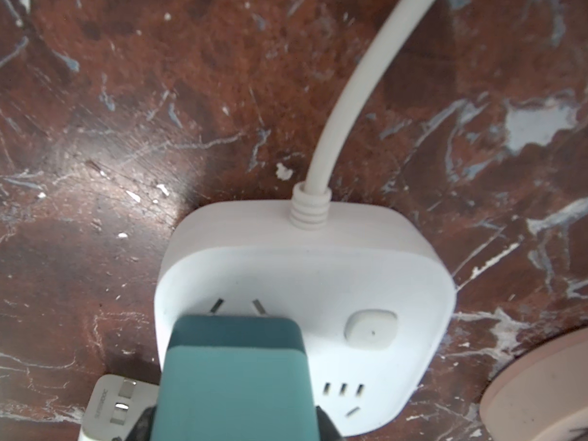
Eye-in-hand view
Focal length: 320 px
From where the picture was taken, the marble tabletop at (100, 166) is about 101 millimeters away.
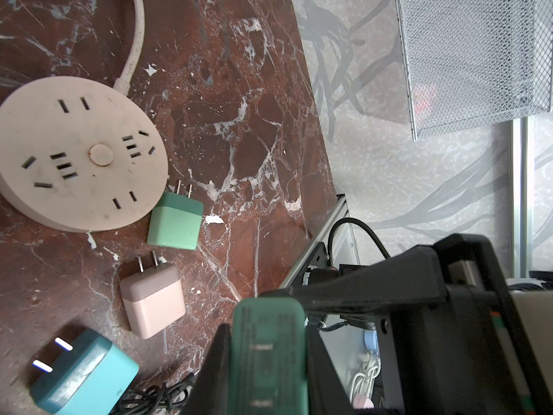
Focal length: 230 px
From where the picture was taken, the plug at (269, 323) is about 83 millimeters away.
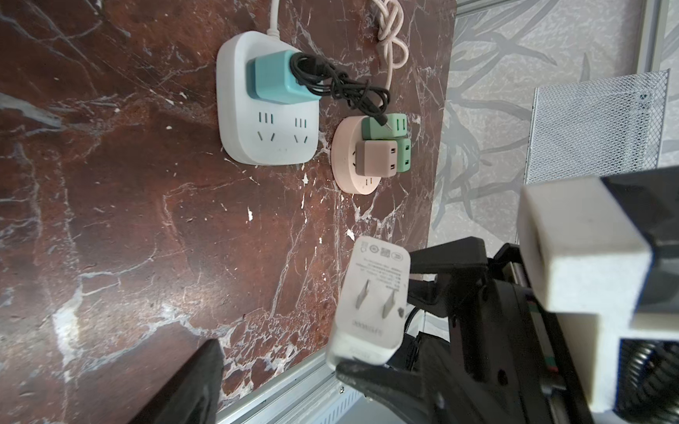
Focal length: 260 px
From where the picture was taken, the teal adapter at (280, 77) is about 173 millimeters away.
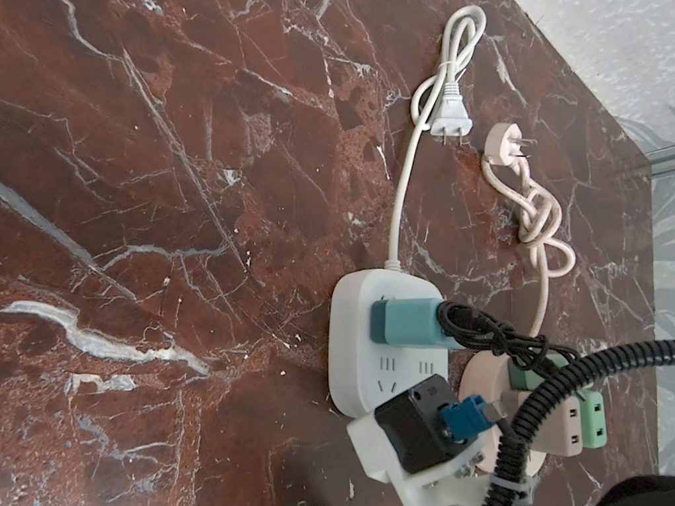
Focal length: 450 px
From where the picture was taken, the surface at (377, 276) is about 323 millimeters away.
